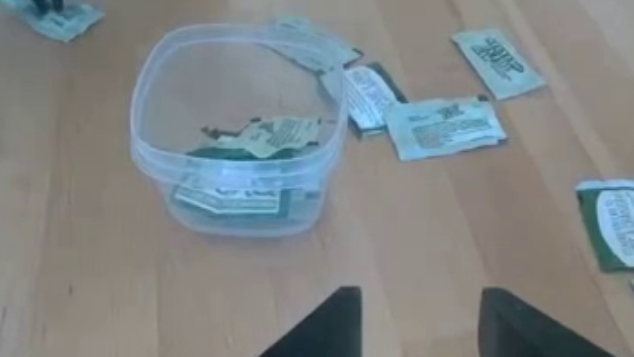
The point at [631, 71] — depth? 34.7 cm.
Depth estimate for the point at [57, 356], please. Depth: 22.5 cm.
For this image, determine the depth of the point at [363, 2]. It's about 38.7 cm away.
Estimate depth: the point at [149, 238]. The point at [149, 238] sits about 26.2 cm away.
